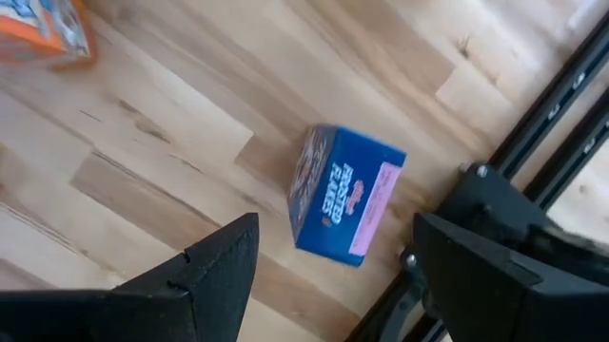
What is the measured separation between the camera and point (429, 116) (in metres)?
0.301

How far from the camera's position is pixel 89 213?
10.88 inches

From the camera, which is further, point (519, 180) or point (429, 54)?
point (519, 180)

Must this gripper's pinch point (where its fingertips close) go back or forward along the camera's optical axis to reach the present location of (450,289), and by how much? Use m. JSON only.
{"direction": "back", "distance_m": 0.026}

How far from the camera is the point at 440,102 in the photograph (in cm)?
29.9

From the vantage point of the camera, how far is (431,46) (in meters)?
0.289

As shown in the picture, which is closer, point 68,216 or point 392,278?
point 68,216

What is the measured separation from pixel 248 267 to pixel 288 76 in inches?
8.54

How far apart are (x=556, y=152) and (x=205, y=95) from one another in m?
0.350

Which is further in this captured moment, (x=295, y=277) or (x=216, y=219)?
(x=295, y=277)

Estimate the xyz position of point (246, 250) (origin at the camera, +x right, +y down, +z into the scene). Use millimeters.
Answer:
(-19, 23, 92)

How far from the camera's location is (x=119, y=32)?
0.255 metres

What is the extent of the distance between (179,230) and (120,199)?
0.058m

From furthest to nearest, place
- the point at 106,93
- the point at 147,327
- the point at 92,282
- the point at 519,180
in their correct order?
the point at 519,180, the point at 92,282, the point at 106,93, the point at 147,327

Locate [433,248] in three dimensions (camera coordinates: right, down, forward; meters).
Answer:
(0.036, 0.023, 0.091)

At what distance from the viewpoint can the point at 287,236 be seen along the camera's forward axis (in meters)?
0.303

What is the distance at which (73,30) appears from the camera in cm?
22.9

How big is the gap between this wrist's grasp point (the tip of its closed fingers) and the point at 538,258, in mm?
149

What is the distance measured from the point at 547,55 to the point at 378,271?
0.904 ft

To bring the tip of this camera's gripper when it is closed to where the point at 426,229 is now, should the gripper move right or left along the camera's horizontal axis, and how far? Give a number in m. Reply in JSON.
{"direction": "right", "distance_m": 0.024}

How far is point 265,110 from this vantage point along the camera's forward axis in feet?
0.920

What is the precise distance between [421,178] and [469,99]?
90mm

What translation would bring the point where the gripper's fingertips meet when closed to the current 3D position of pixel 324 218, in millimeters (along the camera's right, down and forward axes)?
(-4, 7, 64)

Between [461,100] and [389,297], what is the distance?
8.29 inches

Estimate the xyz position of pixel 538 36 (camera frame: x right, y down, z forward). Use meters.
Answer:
(0.222, -0.133, 0.300)

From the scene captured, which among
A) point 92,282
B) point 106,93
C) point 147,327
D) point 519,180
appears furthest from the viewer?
point 519,180

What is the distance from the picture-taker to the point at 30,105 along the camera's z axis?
0.256 m
